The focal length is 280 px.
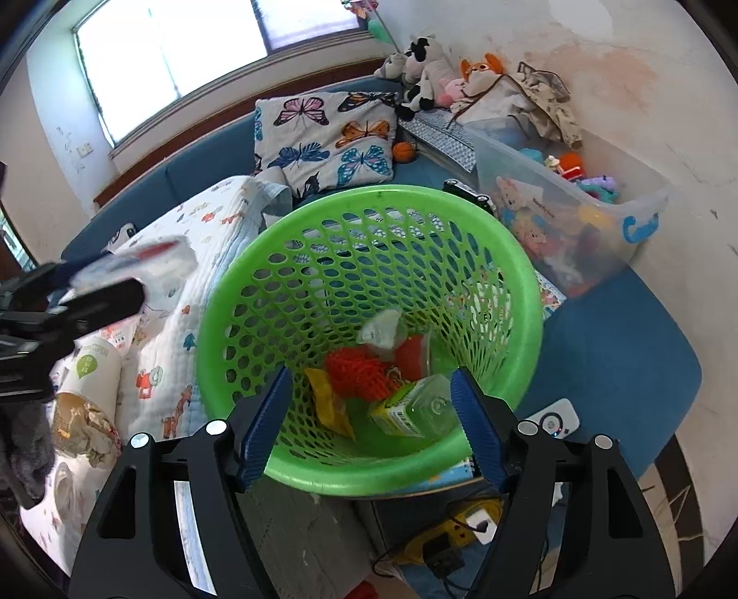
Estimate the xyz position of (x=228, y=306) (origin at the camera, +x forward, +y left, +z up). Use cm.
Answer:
(23.7, 13.1, -0.8)

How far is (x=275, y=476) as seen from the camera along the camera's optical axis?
5.19 inches

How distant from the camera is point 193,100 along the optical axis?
1253 millimetres

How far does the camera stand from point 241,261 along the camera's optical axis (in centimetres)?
25.8

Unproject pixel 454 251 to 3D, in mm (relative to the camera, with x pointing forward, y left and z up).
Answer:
(276, -84, 47)

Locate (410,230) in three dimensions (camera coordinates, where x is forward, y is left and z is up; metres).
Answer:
(0.296, -0.042, 0.071)

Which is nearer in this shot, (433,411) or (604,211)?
(433,411)

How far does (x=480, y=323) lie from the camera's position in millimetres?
265

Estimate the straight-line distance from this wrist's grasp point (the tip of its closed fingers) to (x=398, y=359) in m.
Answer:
0.22

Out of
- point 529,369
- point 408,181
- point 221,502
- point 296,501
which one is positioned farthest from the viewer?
point 408,181

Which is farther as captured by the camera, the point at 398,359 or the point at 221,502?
the point at 398,359

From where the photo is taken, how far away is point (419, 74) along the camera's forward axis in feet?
2.84

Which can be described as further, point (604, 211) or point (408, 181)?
point (408, 181)

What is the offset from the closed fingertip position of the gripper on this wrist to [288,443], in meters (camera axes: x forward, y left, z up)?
(0.051, 0.061, -0.069)

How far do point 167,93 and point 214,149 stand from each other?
107.1cm

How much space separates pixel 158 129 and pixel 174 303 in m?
1.98

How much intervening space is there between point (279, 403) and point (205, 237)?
1.074 feet

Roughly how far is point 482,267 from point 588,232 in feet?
1.00

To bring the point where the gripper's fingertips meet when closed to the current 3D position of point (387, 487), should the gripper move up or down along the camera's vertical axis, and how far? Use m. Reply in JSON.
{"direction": "down", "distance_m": 0.059}

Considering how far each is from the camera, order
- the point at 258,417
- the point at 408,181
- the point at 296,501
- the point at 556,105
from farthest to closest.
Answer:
1. the point at 408,181
2. the point at 556,105
3. the point at 296,501
4. the point at 258,417

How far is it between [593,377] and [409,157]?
971 millimetres

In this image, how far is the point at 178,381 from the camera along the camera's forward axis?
0.19m

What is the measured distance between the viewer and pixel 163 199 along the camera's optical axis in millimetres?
1035

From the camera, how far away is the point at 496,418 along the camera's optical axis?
3.11 inches

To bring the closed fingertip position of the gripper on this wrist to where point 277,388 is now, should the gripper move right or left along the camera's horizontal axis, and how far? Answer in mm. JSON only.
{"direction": "left", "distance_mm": 36}

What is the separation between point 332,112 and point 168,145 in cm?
99.2

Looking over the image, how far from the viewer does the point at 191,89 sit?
4.082 feet
